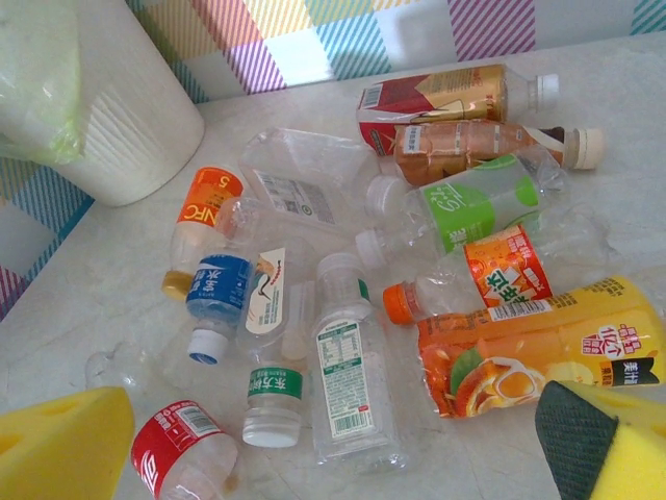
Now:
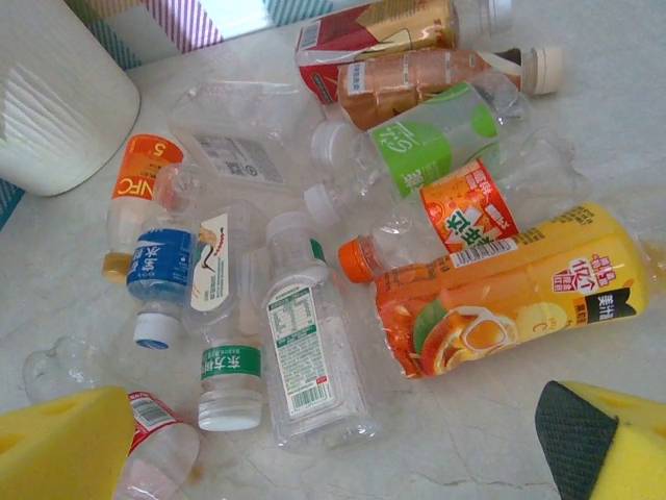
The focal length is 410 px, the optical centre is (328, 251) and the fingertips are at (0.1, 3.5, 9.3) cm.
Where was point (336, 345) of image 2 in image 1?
[379, 378]
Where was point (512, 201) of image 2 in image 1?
[548, 267]
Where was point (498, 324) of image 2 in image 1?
[529, 377]
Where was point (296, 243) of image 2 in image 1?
[345, 281]
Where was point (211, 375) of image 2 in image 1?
[259, 393]
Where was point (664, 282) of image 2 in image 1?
out of view
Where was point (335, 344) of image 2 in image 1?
[378, 377]
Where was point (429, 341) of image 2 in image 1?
[464, 384]
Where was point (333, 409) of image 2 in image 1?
[372, 436]
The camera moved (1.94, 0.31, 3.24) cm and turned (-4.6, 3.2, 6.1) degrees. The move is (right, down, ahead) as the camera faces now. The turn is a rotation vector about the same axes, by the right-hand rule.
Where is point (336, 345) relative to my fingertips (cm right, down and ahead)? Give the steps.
Match in image 1: (379, 378)
Lens distortion: small
With the camera's turn undone = (379, 378) rotated by (4.6, -3.2, -6.1) degrees = (366, 337)
Disparity in x = 366 − 336 = 30 px
Pixels from centre = 366 − 328 = 38 px
Depth = (focal length × move right − pixels from centre × move ahead) ÷ disparity = (410 × 1.94 − 38 × 3.24) ÷ 30 = (795.4 − 123.12) ÷ 30 = 672.28 ÷ 30 = 22.4 cm
Right of the camera = (x − centre x) × depth ÷ focal length = (336 − 328) × 22.4 ÷ 410 = 0.4 cm
Down from the camera = (y − centre y) × depth ÷ focal length = (345 − 251) × 22.4 ÷ 410 = 5.1 cm
Offset = (right, down, depth) − fingertips = (0.4, 5.1, 22.4) − (0.1, 3.5, 9.3) = (0.3, 1.6, 13.1) cm
Would closing now pinch that exact spot? no
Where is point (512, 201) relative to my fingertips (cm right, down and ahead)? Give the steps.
Match in image 1: (548, 267)
Lens distortion: small, but the shift is too small to rely on once the turn is undone
Depth by eye ≈ 23.3 cm
Right of the camera ≈ 10.6 cm
Down from the camera ≈ -2.9 cm
Offset = (right, down, depth) − fingertips = (10.6, -2.9, 23.3) − (0.1, 3.5, 9.3) = (10.5, -6.4, 14.0) cm
Would closing now pinch that exact spot? no
